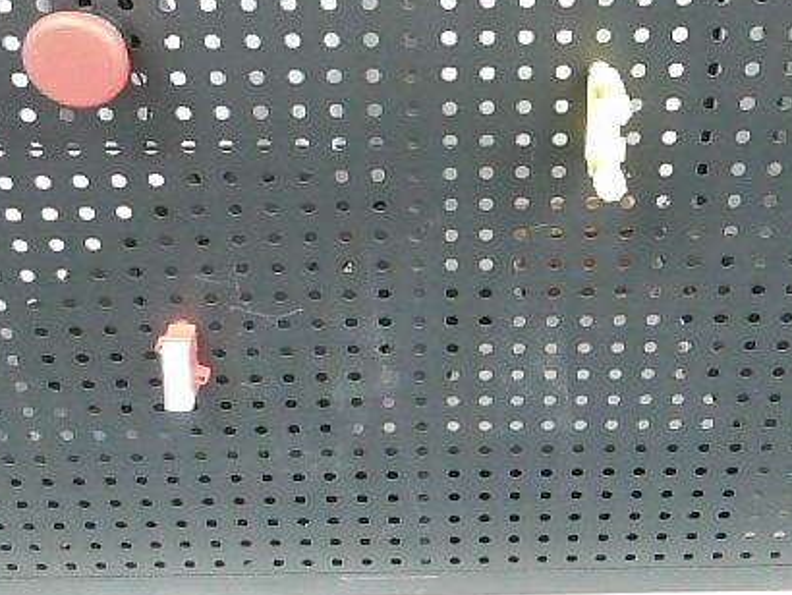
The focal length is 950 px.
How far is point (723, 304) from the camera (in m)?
0.447
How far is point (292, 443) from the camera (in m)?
0.479
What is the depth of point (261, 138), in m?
0.401
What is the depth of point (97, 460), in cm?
48.1
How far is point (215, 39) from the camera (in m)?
0.380
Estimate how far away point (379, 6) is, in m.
0.380
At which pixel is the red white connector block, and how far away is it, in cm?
(184, 371), 43.7 cm
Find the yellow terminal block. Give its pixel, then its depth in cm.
(605, 145), 36.7 cm
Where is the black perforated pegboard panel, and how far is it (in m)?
(300, 140), 0.404 m
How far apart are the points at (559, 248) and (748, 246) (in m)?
0.087
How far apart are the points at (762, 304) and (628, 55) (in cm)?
14.5
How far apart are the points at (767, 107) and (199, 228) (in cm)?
25.3
